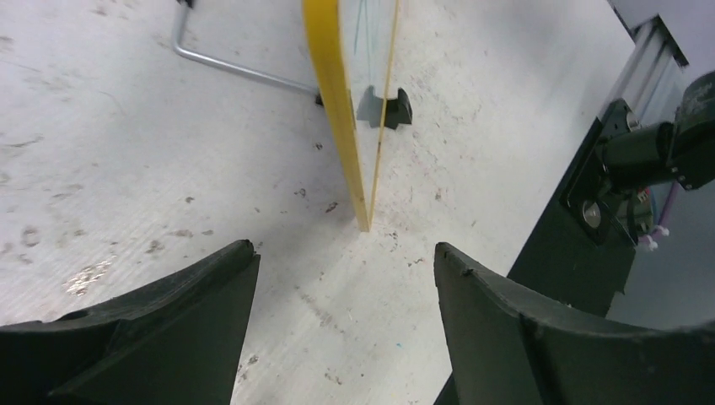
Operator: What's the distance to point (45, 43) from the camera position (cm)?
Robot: 19.9
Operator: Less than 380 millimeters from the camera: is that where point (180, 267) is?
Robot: Yes
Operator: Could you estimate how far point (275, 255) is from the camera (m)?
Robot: 0.235
